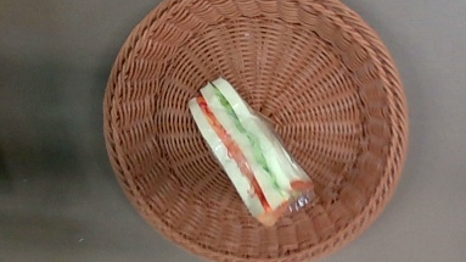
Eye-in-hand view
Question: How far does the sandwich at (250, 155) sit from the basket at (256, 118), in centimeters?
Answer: 4.2 centimetres

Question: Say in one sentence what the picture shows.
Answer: The picture shows a wrapped sandwich lying in a round woven basket, seen from above.

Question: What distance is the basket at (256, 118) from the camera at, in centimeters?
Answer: 44.3 centimetres

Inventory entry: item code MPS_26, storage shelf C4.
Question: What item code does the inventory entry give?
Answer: MPS_26

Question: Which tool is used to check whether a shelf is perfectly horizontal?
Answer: A spirit level

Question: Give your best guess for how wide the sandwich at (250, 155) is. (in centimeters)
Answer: 5.4 centimetres

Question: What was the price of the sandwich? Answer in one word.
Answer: Unknown

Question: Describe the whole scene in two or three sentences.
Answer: A round, brown woven basket sits on a plain grey surface. Inside it lies a sandwich in clear wrapping, with white bread and red and green fillings showing.

